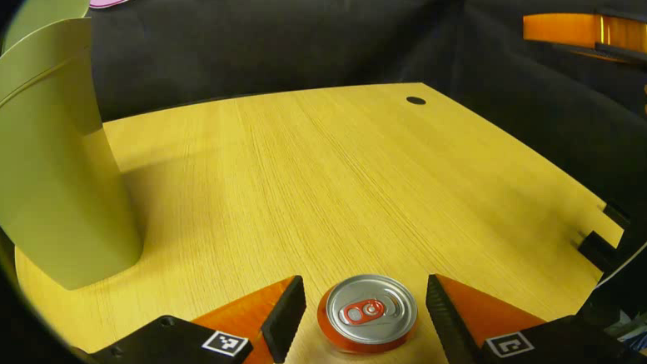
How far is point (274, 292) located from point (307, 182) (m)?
0.223 m

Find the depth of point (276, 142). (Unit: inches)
16.1 in

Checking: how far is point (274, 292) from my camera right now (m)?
0.127 m

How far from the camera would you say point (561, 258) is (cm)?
22.0 cm

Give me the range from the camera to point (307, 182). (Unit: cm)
34.0 cm

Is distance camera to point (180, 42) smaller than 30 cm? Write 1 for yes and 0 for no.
0

